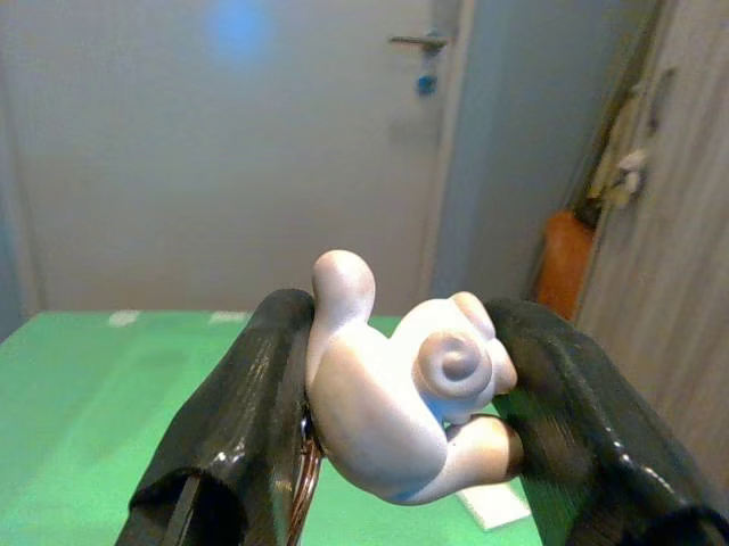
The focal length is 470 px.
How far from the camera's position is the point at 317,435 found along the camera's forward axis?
7.7 centimetres

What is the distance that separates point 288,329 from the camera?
0.258 feet

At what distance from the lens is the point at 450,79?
1016 mm

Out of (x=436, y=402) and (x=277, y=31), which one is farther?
(x=277, y=31)

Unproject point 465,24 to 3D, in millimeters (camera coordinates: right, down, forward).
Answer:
(207, -533, 974)

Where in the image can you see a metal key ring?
[305,456]

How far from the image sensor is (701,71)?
2.486 ft

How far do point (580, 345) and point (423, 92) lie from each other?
40.55 inches

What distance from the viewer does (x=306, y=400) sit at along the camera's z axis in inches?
3.08

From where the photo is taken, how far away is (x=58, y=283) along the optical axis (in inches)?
38.80

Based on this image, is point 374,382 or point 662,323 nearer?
point 374,382

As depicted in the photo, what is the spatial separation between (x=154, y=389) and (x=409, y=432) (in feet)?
1.663

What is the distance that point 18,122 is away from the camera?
2.809ft

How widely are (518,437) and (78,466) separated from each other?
0.446 metres

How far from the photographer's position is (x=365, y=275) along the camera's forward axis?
8.1 centimetres

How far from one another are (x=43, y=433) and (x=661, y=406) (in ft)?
2.971

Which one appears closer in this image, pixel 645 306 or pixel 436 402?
pixel 436 402

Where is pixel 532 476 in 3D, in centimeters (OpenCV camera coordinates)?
(2.7, 3.4, 7.7)
